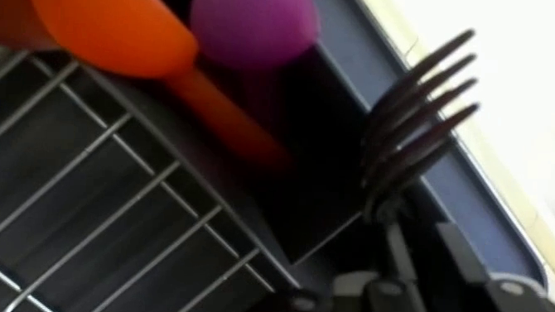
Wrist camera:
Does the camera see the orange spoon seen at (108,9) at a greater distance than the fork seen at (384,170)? no
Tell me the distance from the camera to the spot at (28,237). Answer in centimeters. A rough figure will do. That's 29 cm.
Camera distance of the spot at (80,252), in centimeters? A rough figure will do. That's 30 cm.
